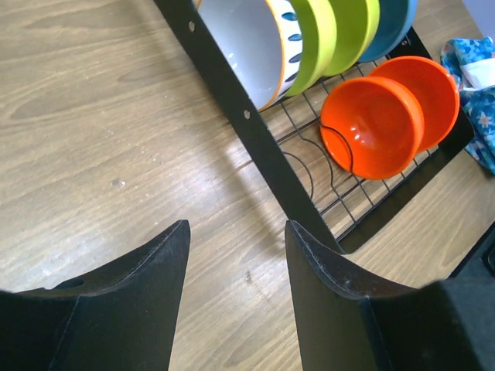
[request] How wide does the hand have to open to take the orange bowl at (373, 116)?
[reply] roughly 11.0 centimeters
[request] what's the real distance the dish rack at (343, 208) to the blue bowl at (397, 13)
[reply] roughly 23.1 centimeters
